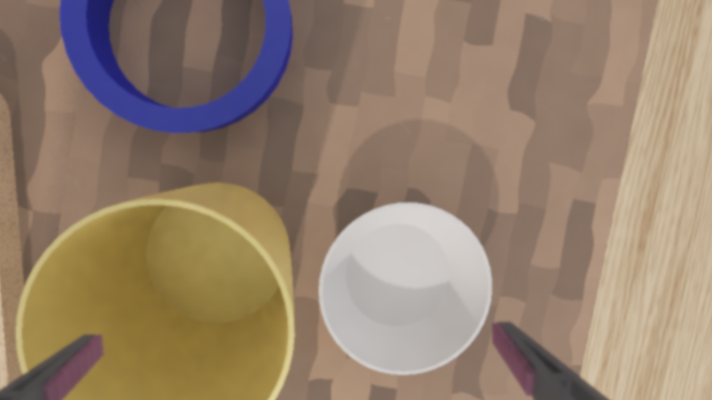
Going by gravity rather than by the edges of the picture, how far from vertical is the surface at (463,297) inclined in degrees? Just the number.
33

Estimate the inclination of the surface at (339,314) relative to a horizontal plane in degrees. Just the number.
60

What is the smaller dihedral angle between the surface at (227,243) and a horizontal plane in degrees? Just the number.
0

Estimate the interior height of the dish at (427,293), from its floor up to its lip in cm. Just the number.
2.2

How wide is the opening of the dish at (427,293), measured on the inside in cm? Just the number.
7.7

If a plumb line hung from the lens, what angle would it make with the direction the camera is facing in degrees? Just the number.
10

